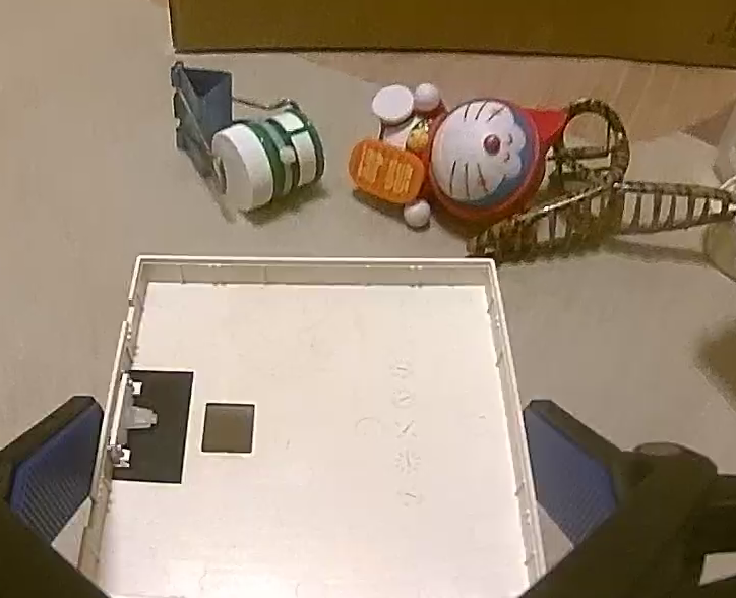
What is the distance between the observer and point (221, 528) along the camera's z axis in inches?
5.67

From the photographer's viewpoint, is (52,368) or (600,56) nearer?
(52,368)

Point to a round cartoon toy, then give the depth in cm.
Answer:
[483,161], 25.7 cm

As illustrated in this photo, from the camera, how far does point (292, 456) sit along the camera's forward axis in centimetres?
15.4

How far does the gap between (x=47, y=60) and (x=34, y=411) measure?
8.41 inches

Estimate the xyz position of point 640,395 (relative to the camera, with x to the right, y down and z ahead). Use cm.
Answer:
(9.1, 3.3, 24.0)

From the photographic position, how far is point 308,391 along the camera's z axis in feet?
0.534

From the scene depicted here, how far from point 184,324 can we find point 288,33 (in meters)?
0.225

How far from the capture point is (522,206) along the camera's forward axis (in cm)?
26.9

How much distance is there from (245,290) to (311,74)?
0.200 meters

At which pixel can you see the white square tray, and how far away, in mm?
[315,425], 158 mm

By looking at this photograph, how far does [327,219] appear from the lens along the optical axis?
0.285 m

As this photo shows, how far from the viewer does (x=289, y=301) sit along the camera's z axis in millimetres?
177

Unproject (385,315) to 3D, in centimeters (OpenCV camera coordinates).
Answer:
(0.4, 0.4, 17.4)

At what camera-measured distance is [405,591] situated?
0.450 ft

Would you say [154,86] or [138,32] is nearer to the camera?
[154,86]

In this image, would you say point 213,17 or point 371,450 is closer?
point 371,450

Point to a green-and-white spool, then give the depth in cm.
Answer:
(268, 166), 26.7 cm

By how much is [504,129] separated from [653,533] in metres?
0.199

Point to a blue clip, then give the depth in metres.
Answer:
(199, 105), 0.271 metres

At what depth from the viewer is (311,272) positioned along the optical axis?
17.9 centimetres
